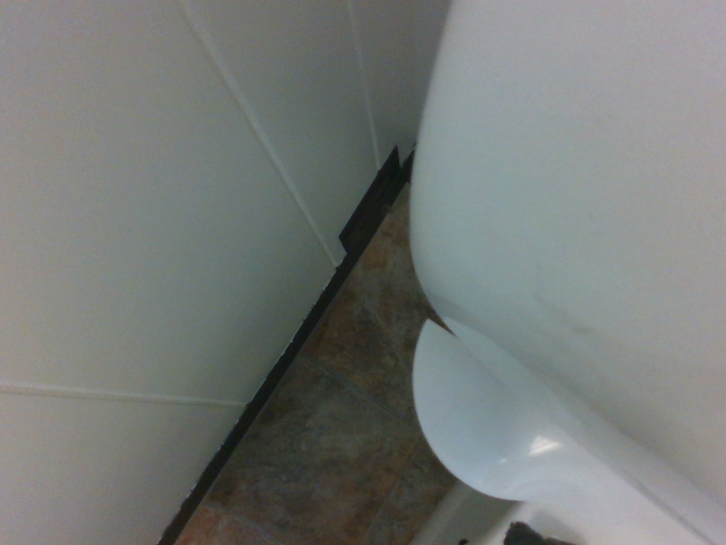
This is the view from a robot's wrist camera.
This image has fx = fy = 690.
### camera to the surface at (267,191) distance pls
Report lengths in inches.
17.3 in.

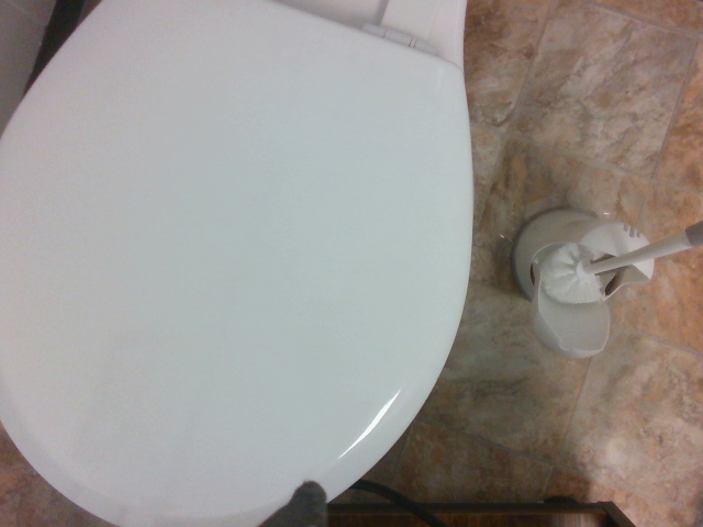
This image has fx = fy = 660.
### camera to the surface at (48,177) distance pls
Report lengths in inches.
19.0 in.

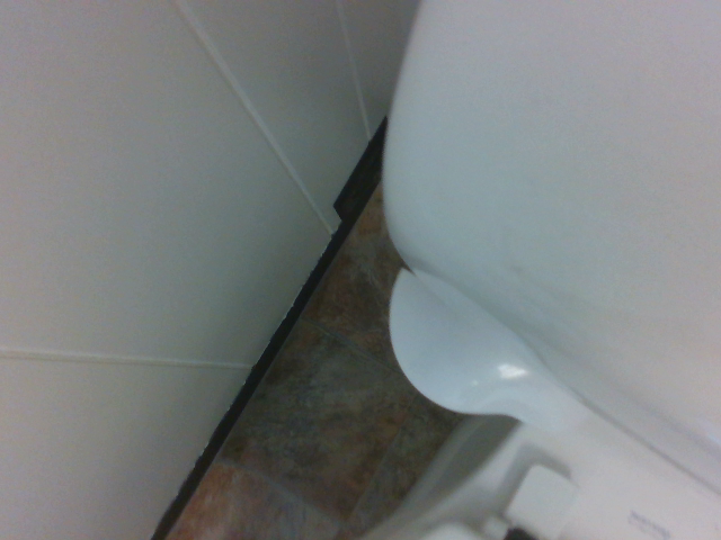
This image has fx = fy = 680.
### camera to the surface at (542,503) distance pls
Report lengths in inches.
16.6 in.

